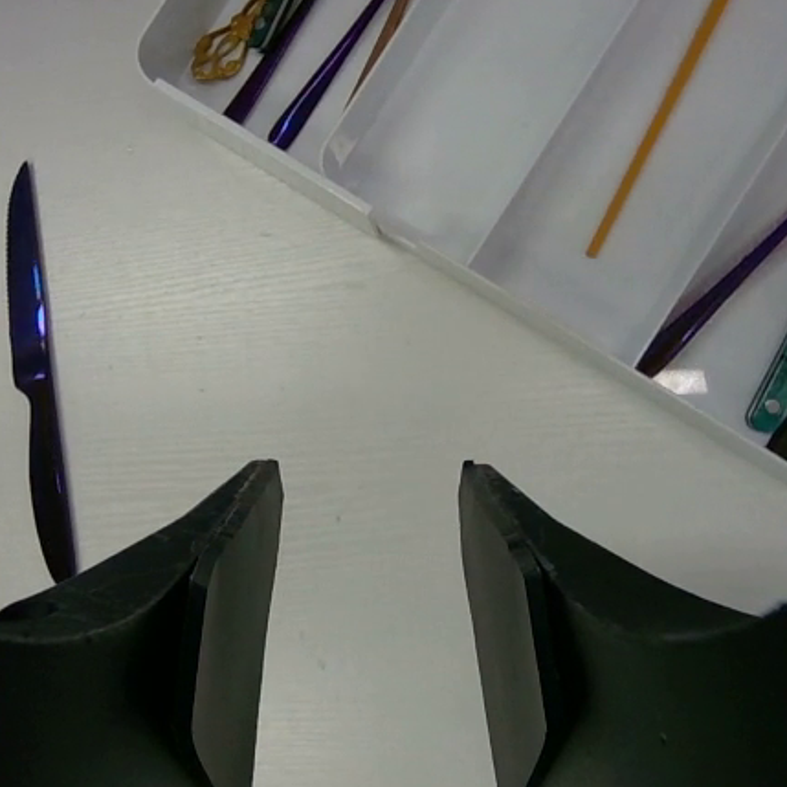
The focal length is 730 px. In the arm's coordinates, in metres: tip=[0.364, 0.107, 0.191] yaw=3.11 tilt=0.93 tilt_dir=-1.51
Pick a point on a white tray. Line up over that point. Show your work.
White tray: at (556, 105)
Spot straight below the gripper: (423, 450)
Gap right in the picture: about 0.064 m
Gap up in the picture: about 0.158 m
Picture right, in the arm's axes = (cos(yaw), sin(yaw)) = (cos(3.11), sin(3.11)) = (-1.000, 0.032)
Picture up, in the arm's axes = (-sin(yaw), cos(yaw)) = (-0.032, -1.000)
Move = gap right * picture right + gap up * picture up = 0.064 * (-1.000, 0.032) + 0.158 * (-0.032, -1.000) = (-0.069, -0.156) m
New position = tip + move = (0.364, 0.107) + (-0.069, -0.156) = (0.295, -0.049) m
Distance to move = sqrt((-0.069)^2 + (-0.156)^2) = 0.171 m
Lined up before moving (within 0.02 m)? 0.171 >= 0.02, so no
